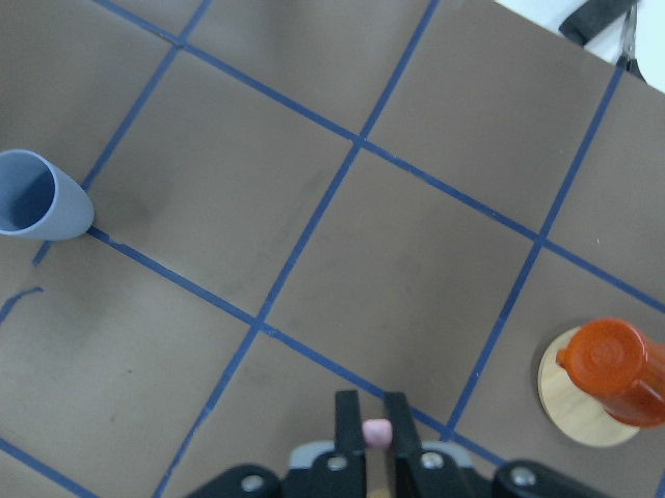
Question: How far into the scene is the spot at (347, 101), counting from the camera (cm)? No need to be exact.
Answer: 57 cm

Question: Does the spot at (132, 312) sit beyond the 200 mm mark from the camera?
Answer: yes

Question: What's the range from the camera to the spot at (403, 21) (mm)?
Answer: 582 mm

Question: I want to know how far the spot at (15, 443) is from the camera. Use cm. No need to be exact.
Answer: 51 cm

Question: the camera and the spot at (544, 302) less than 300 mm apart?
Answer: no

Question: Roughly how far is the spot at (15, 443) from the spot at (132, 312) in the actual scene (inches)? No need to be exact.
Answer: 7 in

